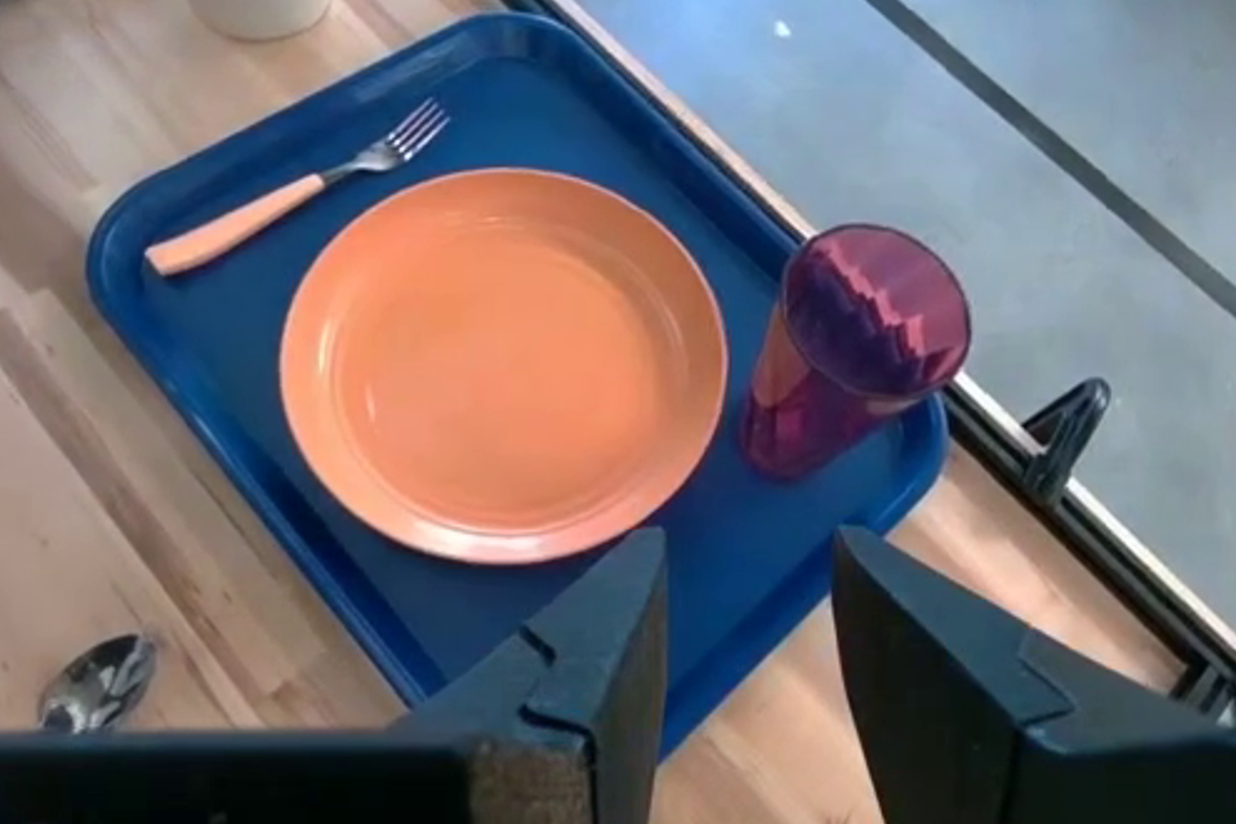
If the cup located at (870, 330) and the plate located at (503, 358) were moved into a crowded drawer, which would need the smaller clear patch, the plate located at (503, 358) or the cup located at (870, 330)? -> the cup
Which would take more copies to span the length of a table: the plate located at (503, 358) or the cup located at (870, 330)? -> the cup
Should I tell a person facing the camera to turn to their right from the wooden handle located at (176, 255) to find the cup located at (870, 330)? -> no
